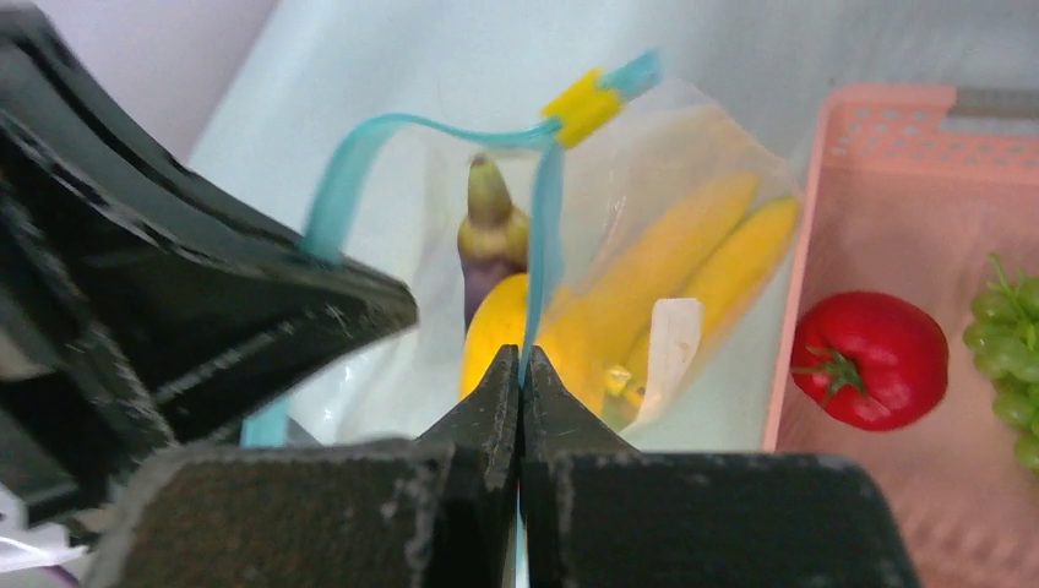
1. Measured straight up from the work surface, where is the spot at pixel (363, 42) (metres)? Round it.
0.00 meters
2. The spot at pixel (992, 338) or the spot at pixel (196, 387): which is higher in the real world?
the spot at pixel (196, 387)
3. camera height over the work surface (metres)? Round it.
0.40 meters
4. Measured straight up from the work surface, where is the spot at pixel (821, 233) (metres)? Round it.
0.00 meters
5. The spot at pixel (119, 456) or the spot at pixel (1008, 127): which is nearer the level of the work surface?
the spot at pixel (1008, 127)
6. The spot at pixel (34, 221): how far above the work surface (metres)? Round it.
0.34 meters
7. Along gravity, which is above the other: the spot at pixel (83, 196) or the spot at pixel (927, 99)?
the spot at pixel (83, 196)
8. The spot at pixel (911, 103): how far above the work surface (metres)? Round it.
0.08 meters
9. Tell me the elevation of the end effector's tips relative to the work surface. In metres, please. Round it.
0.26 meters
